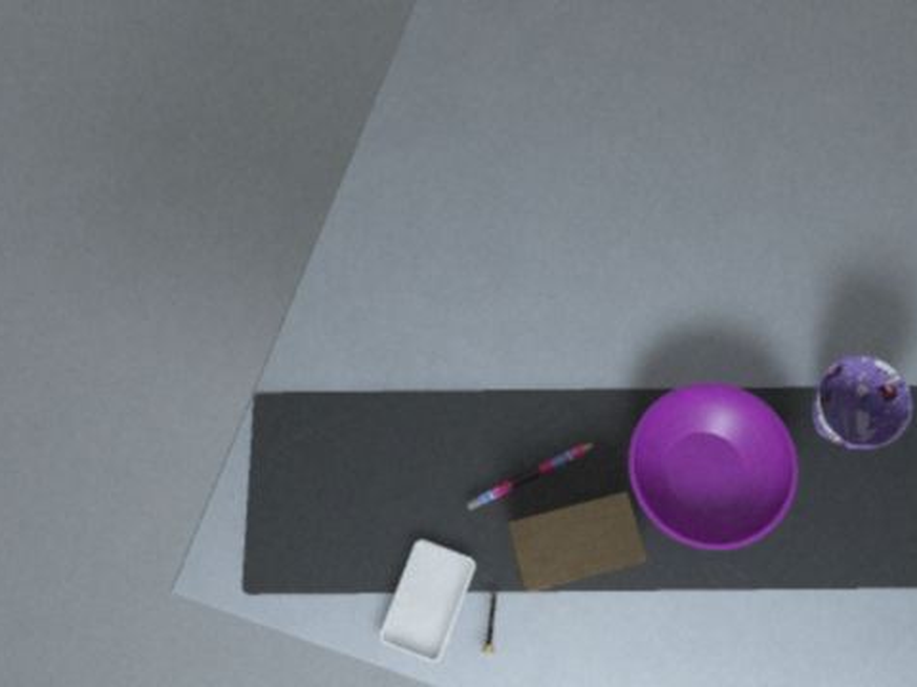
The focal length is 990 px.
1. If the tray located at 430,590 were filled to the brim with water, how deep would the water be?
0.3 in
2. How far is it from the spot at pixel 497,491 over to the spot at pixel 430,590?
4.6 in
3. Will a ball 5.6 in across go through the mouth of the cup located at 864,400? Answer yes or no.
No
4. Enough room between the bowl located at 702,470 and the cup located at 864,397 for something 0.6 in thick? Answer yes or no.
Yes
